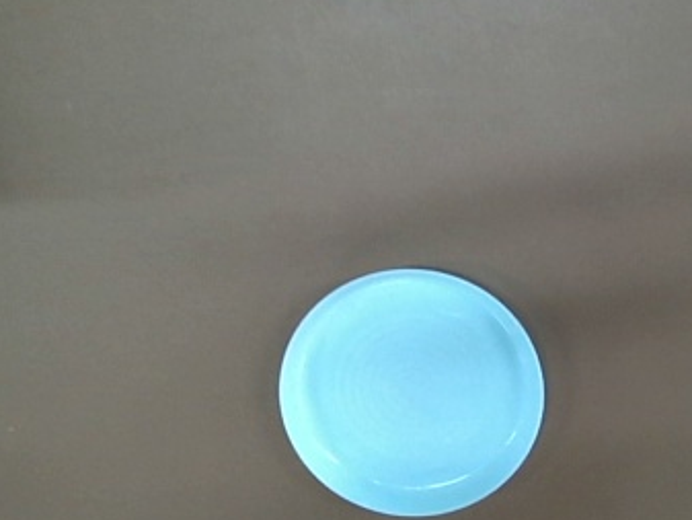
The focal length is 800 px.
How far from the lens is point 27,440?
621mm

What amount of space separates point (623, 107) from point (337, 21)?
0.636ft

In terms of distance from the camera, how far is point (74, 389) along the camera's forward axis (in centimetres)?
60.7

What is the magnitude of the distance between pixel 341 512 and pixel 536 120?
1.051ft

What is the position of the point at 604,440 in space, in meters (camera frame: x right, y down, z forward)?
(0.187, 0.131, 0.553)

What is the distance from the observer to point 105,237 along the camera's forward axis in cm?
57.8

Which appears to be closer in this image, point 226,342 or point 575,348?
point 575,348

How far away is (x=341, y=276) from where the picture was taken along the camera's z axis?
0.558 meters

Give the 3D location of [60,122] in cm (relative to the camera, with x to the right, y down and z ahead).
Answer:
(-18.9, -9.2, 56.6)

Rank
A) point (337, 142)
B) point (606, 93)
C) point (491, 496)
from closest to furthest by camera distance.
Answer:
point (606, 93)
point (337, 142)
point (491, 496)

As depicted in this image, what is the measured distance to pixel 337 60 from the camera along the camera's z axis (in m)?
0.528

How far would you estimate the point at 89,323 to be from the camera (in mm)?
594

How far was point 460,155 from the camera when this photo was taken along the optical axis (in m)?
0.528

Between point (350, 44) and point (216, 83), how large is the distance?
9.2cm

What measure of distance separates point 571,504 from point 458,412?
0.112 meters

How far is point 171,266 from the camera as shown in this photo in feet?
1.889

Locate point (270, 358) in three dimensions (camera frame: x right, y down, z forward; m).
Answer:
(-0.053, 0.071, 0.580)

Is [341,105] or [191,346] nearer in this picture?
[341,105]

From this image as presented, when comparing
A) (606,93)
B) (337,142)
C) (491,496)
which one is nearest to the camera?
(606,93)

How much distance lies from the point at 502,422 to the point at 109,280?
0.969 feet

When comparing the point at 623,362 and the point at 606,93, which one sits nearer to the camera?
the point at 606,93

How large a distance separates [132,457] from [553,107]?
0.396 m

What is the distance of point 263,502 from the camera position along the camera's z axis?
0.604m
